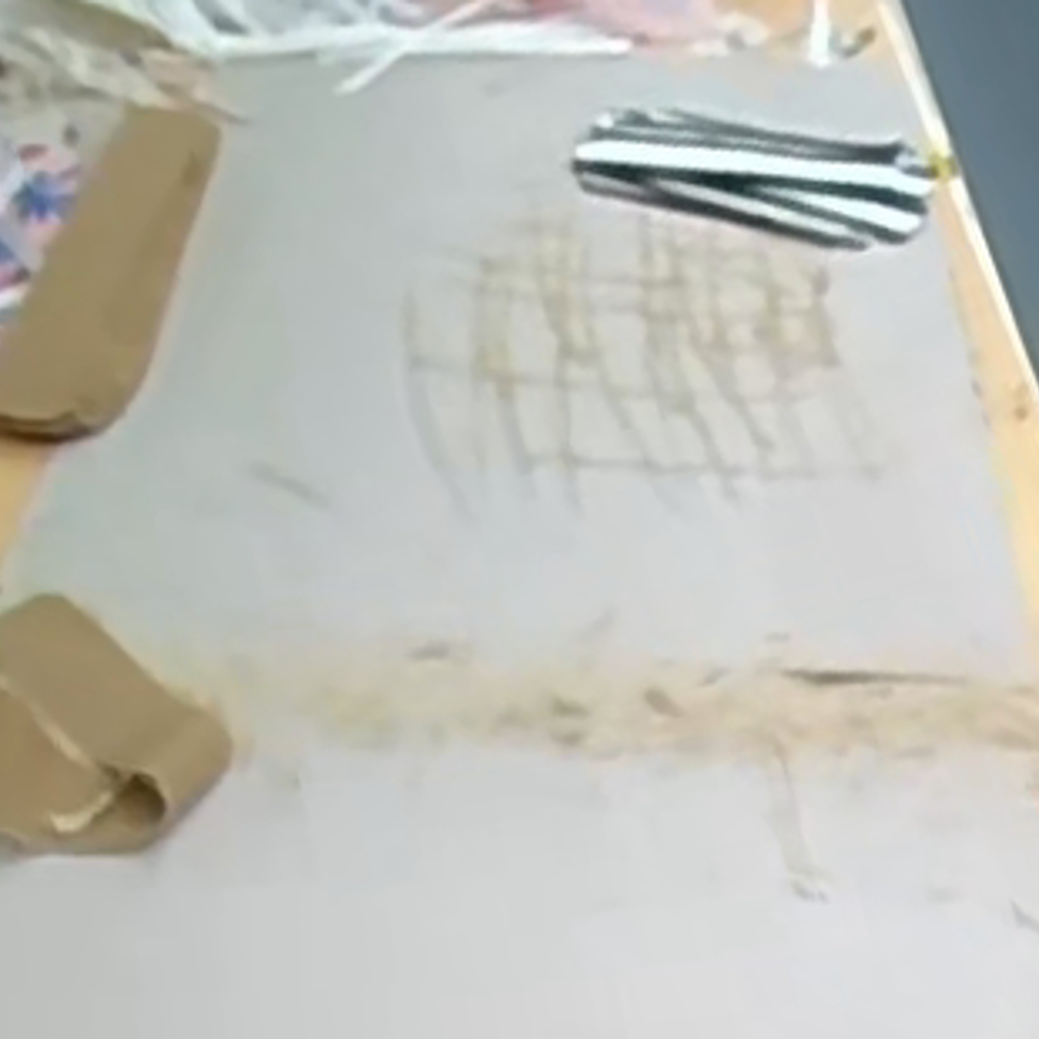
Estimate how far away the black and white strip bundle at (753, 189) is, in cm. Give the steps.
Edge pixels: (571, 155), (926, 205)
True span ≈ 17.1 cm
Apparent span = √((926 - 571)² + (205 - 155)²) = 359 px
Focal length ≈ 1930 px
Depth = focal length · true span / apparent span = 1930 · 17.1 / 359 = 91.9 cm
